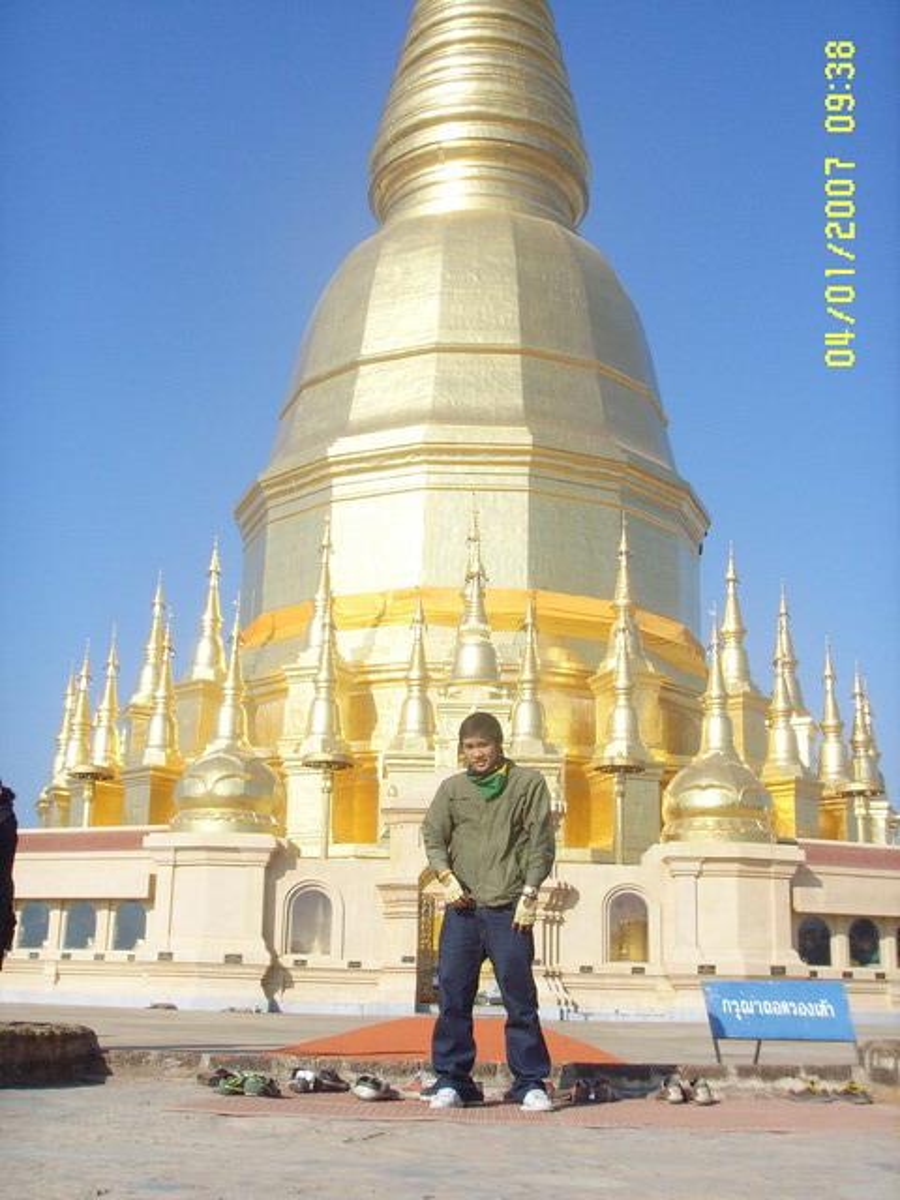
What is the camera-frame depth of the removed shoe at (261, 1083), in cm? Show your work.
Edge pixels: (242, 1087), (279, 1088)
Real span across the view ≈ 16.2 cm
Span in pixels = √((279 - 242)² + (1088 - 1087)²) = 37 px
Focal length ≈ 1350 px
Depth = focal length × real span / span in pixels = 1350 × 16.2 / 37 = 591.1 cm
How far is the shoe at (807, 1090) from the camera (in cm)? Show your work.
Edge pixels: (788, 1090), (830, 1092)
Real span across the view ≈ 19.3 cm
Span in pixels = √((830 - 788)² + (1092 - 1090)²) = 42 px
Depth = focal length × real span / span in pixels = 1350 × 19.3 / 42 = 620.4 cm
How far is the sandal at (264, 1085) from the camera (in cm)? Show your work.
Edge pixels: (242, 1087), (279, 1088)
Real span across the view ≈ 16.2 cm
Span in pixels = √((279 - 242)² + (1088 - 1087)²) = 37 px
Depth = focal length × real span / span in pixels = 1350 × 16.2 / 37 = 591.1 cm
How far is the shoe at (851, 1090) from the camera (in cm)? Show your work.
Edge pixels: (829, 1089), (872, 1096)
Real span across the view ≈ 20.2 cm
Span in pixels = √((872 - 829)² + (1096 - 1089)²) = 44 px
Depth = focal length × real span / span in pixels = 1350 × 20.2 / 44 = 619.8 cm
